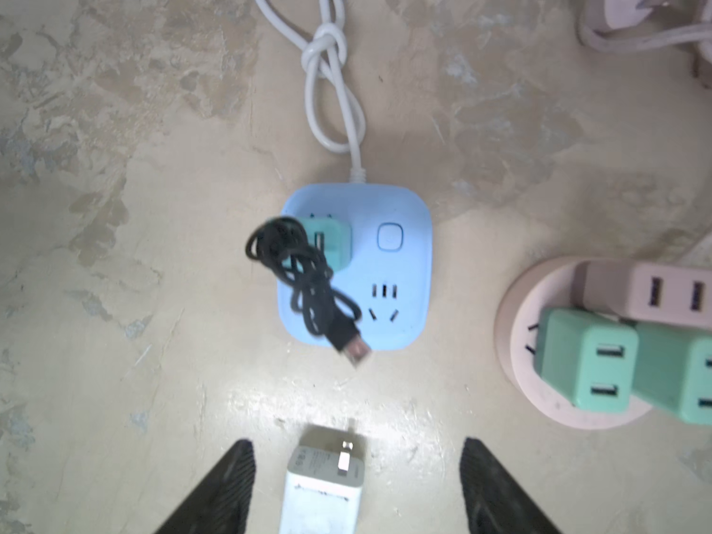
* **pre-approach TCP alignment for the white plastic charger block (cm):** left 2.5, down 14.3
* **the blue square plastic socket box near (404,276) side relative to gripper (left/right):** right
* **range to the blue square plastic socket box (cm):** 20.1
